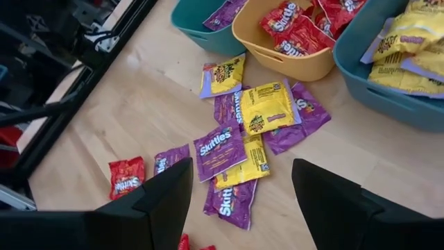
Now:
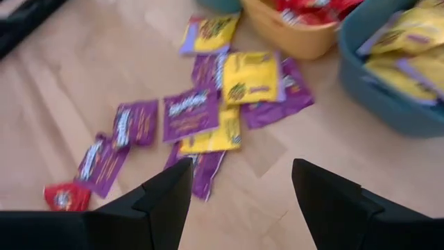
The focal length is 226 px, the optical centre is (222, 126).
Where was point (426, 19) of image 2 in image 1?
[416, 20]
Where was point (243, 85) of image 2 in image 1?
[260, 116]
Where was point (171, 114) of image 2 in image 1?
[202, 154]
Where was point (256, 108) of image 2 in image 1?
[277, 134]
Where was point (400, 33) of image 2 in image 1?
[394, 39]
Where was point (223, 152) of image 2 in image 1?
[255, 181]
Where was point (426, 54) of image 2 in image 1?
[426, 51]
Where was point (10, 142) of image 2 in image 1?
[74, 203]
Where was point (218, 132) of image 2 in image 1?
[247, 163]
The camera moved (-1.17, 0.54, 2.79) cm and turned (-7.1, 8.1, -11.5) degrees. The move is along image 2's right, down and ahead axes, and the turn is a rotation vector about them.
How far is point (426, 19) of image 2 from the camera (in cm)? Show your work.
In image 1: (416, 20)
Lens distortion: small
Without the rotation = (416, 20) rotated by (7.1, -8.1, 11.5) degrees = (393, 35)
Shift in x = 393 - 426 = -33 px
Pixels from centre = 393 - 222 = 171 px
Depth = (focal length * move right - pixels from centre * move ahead) / shift = (226 * (-1.17) - 171 * 2.79) / (-33) = (-264.42 - 477.09) / (-33) = -741.51 / (-33) = 22.5 cm
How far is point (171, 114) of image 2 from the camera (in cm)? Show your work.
In image 1: (202, 154)
Lens distortion: small
Without the rotation = (202, 154) rotated by (7.1, -8.1, 11.5) degrees = (167, 118)
Shift in x = 167 - 171 = -4 px, too small to triangulate
Estimated depth ~ 31.6 cm
